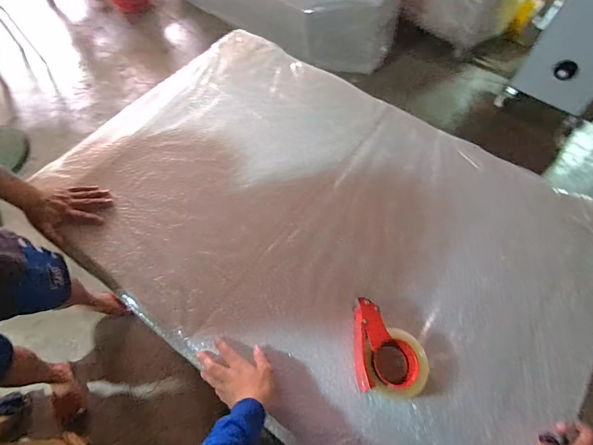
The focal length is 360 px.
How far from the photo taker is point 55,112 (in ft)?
6.859

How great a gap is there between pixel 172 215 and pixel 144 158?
0.189m

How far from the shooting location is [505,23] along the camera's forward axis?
2122 mm

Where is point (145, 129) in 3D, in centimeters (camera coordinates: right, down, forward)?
(-39.3, -24.1, 93.0)

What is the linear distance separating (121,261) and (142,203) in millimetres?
147

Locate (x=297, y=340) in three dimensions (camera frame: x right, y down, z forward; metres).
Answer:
(0.002, 0.223, 0.678)

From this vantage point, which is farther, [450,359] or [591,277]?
[591,277]

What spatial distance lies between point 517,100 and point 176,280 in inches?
82.13

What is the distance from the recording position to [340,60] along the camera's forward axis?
7.311 feet

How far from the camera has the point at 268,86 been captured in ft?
3.326

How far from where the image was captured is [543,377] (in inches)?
25.16

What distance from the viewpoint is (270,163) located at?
2.880ft

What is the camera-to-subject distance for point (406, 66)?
232.3 cm

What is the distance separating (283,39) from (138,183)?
1.709 meters

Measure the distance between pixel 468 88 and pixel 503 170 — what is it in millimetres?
1609

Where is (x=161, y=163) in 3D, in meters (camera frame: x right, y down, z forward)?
(-0.335, -0.144, 0.885)

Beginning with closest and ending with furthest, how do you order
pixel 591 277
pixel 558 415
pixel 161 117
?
pixel 558 415
pixel 591 277
pixel 161 117

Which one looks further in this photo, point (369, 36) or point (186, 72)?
point (369, 36)

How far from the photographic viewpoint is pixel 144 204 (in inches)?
32.57

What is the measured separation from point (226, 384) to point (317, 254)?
0.310m

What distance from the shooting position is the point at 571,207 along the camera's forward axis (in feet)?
2.708

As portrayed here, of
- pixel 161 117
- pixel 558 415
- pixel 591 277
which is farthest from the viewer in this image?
pixel 161 117
